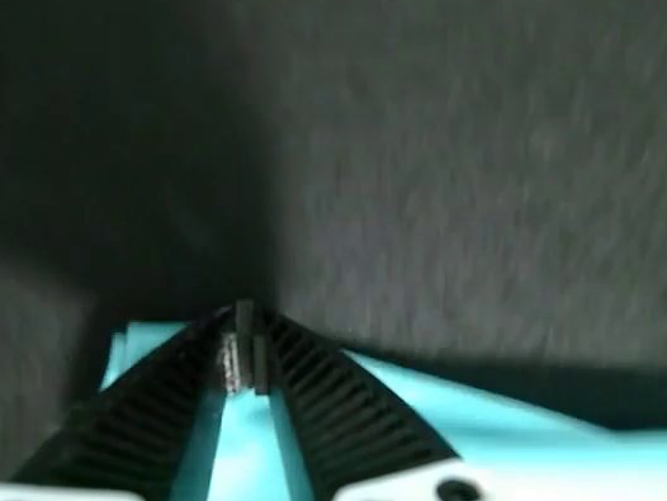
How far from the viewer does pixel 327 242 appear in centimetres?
13.7

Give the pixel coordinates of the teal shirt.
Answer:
(239, 450)

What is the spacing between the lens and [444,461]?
8.3 cm

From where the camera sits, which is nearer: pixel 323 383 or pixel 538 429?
pixel 323 383

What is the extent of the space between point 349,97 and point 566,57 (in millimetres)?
48

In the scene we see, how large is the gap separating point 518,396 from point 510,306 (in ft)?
0.081

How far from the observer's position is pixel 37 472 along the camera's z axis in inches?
3.02

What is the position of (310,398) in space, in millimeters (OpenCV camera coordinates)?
(-4, 25, 97)

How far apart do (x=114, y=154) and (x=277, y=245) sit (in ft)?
0.139

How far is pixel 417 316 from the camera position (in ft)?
0.473

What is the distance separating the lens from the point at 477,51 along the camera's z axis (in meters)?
0.128

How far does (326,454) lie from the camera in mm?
86

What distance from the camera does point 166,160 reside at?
0.422 feet

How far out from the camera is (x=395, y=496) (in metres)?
0.077

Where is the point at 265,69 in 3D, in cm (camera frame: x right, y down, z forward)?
(-1.5, -4.0, 12.6)

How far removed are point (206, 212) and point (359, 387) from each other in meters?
0.058

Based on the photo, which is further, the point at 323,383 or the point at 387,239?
the point at 387,239
